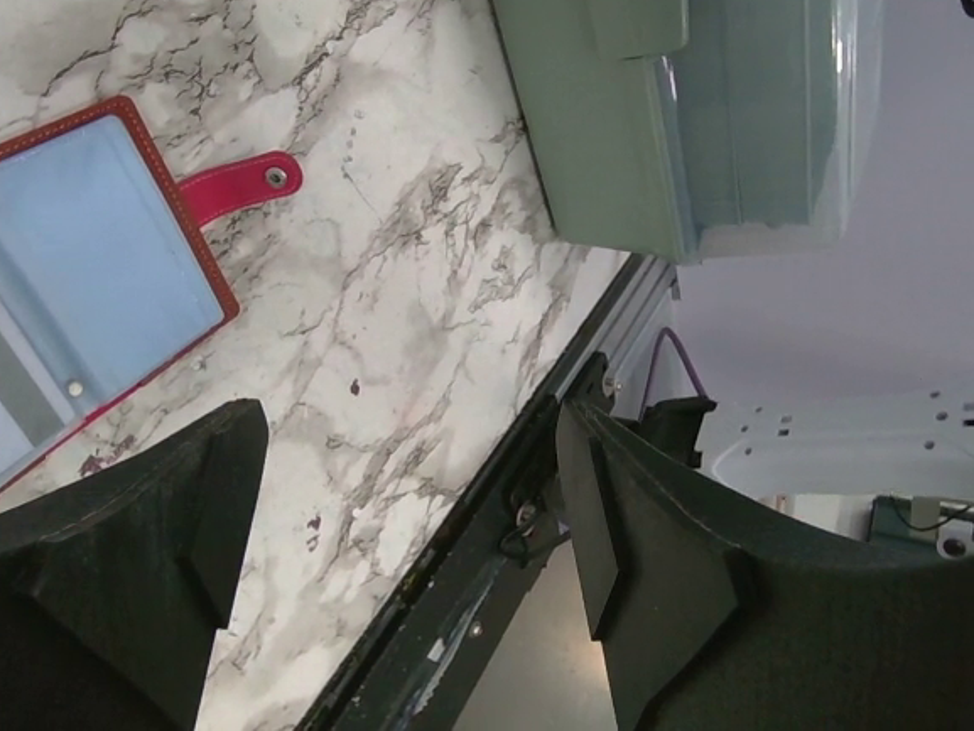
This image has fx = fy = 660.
<question>Gripper needs to go left or right to reach the wallet near (x=56, y=274)?</question>
<answer>Left.</answer>
<question>How much reach is still needed along the approach axis to get level with the wallet near (x=56, y=274)?</question>
<answer>9.0 cm.</answer>
